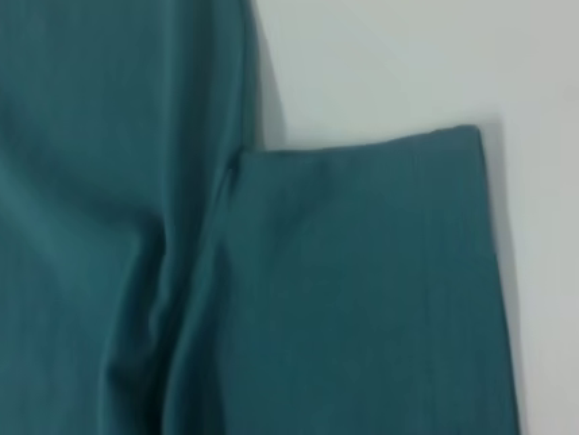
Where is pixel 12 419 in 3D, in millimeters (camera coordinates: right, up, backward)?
(-99, -72, -287)

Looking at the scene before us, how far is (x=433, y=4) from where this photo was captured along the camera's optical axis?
26.4 centimetres

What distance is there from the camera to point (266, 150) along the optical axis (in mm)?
274

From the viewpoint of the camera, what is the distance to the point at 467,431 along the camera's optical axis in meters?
0.21

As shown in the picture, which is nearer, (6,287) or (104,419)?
(104,419)

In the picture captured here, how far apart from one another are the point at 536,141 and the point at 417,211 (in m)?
0.04

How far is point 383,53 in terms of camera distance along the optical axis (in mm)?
267

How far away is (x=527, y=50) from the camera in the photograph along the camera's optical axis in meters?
0.24

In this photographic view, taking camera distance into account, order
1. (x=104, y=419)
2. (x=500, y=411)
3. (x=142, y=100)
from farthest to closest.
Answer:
(x=142, y=100) > (x=104, y=419) > (x=500, y=411)

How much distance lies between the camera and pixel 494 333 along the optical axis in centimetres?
21.9

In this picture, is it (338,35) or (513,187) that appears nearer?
(513,187)

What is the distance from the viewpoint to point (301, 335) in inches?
9.54

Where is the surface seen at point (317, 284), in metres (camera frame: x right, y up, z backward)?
(0.009, -0.020, -0.246)

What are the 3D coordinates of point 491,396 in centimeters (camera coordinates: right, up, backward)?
(5.2, -4.6, -21.3)

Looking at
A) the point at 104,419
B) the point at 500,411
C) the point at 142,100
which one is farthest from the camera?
the point at 142,100

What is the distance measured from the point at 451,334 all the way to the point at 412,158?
5.4cm

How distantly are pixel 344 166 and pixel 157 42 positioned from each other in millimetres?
105

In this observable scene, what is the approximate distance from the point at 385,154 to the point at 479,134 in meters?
0.03

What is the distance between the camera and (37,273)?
306 mm

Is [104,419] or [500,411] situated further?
[104,419]

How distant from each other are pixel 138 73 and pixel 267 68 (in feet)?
0.19

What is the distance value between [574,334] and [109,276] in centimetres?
15.2

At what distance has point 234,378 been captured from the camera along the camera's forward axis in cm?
24.7
